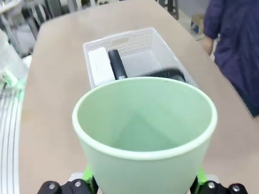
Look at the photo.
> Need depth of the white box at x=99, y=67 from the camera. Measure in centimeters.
The white box at x=99, y=67 sits about 40.7 cm away.
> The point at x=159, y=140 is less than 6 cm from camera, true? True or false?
false
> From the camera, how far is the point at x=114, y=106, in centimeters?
Its depth is about 11.5 cm.
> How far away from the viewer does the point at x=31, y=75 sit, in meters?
Somewhere near 0.592 m.
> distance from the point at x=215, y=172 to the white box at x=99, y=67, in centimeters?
~33.4 cm
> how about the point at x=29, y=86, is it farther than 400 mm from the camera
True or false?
true
